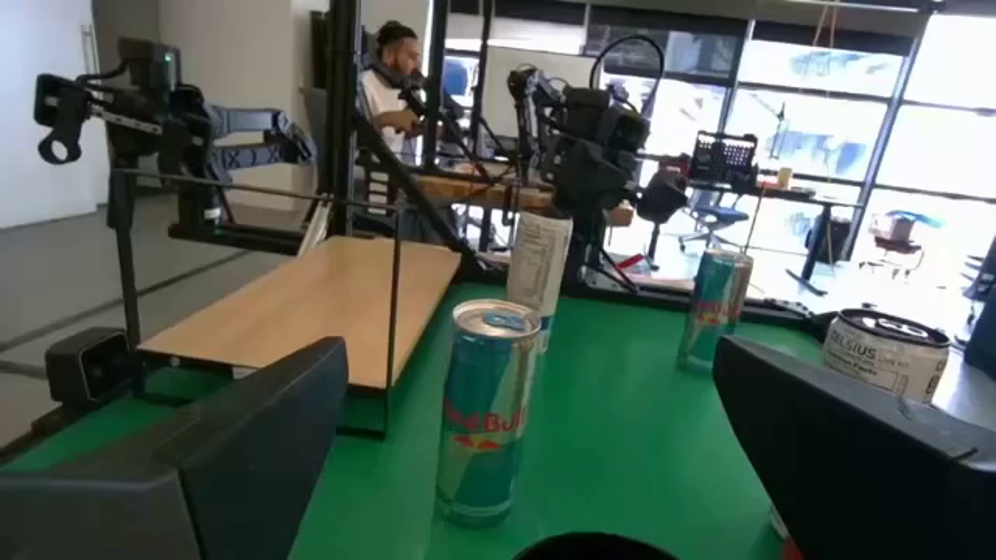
Operator: If the image is cropped to the columns between its left edge and the white-labelled can at 545,227's center, is the white can at 887,350's center inside the crop?
Robot: no
Operator: Suppose the white-labelled can at 545,227 and the white can at 887,350 swapped positions. From the camera's view, which side of the white can at 887,350 would the white-labelled can at 545,227 sit on, right or left?
Robot: right
